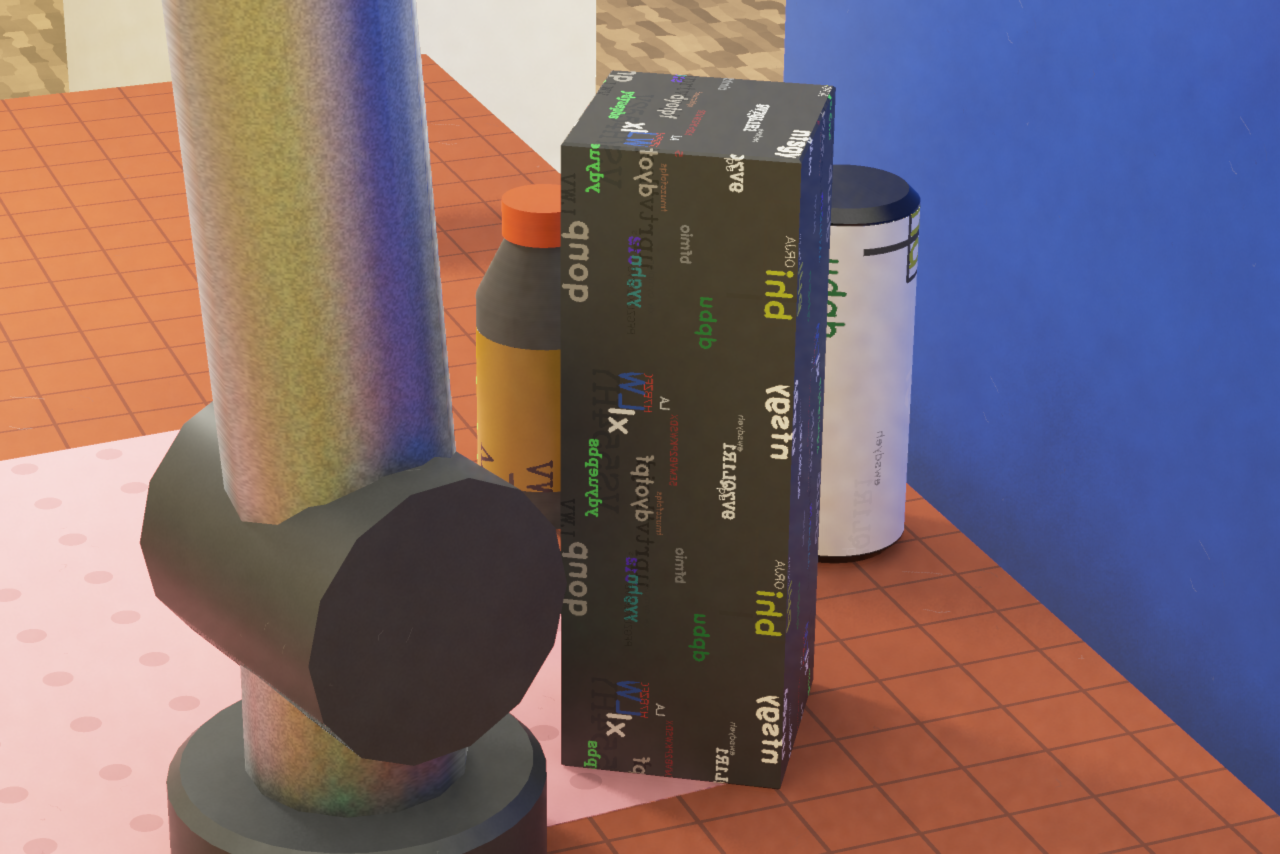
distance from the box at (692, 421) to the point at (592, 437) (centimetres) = 3.1
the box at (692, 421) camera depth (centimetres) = 89.4
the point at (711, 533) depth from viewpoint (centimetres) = 90.7
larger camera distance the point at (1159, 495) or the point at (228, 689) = point at (1159, 495)
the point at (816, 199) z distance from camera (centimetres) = 89.6
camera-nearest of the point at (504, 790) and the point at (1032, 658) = point at (504, 790)
